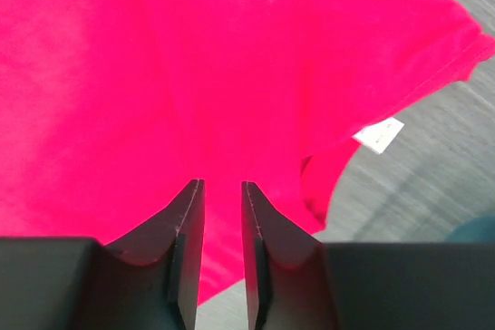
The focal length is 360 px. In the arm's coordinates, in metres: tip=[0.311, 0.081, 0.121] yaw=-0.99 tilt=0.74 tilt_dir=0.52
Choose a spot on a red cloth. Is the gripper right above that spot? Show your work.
Red cloth: at (121, 64)
Where the gripper would land: (217, 152)
Gap right in the image: about -0.064 m
Gap up in the image: about 0.060 m
Image right, in the arm's axes = (cos(yaw), sin(yaw)) = (cos(-0.99), sin(-0.99)) = (0.549, -0.836)
Image up, in the arm's axes = (-sin(yaw), cos(yaw)) = (0.836, 0.549)
Move = gap right * image right + gap up * image up = -0.064 * (0.549, -0.836) + 0.060 * (0.836, 0.549) = (0.015, 0.086) m
New position = tip + move = (0.311, 0.081) + (0.015, 0.086) = (0.326, 0.167) m
Distance to move = sqrt(0.015^2 + 0.086^2) = 0.087 m
Lined up (within 0.02 m)? 0.087 >= 0.02, so no
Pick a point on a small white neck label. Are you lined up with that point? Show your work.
Small white neck label: at (376, 136)
Where the gripper would land: (217, 152)
Gap right in the image: about 0.106 m
Gap up in the image: about 0.013 m
Image right, in the arm's axes = (cos(yaw), sin(yaw)) = (cos(-0.99), sin(-0.99)) = (0.549, -0.836)
Image up, in the arm's axes = (-sin(yaw), cos(yaw)) = (0.836, 0.549)
Move = gap right * image right + gap up * image up = 0.106 * (0.549, -0.836) + 0.013 * (0.836, 0.549) = (0.069, -0.081) m
New position = tip + move = (0.311, 0.081) + (0.069, -0.081) = (0.380, 0.000) m
Distance to move = sqrt(0.069^2 + (-0.081)^2) = 0.106 m
Lined up (within 0.02 m)? 0.106 >= 0.02, so no
